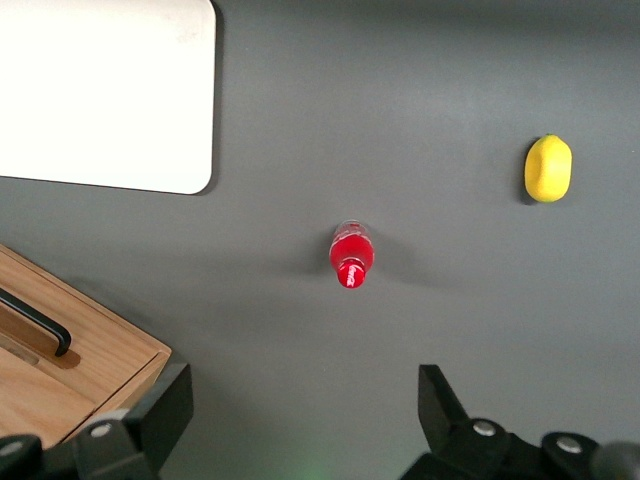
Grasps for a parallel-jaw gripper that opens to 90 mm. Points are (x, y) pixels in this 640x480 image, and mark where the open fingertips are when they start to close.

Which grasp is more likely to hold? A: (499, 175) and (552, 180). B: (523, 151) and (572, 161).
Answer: B

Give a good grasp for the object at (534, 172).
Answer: [[522, 193], [568, 142]]

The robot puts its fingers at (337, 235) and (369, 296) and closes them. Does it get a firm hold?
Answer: Yes

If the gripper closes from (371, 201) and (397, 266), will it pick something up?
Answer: No

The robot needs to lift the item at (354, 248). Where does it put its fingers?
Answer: [[325, 253], [380, 272]]

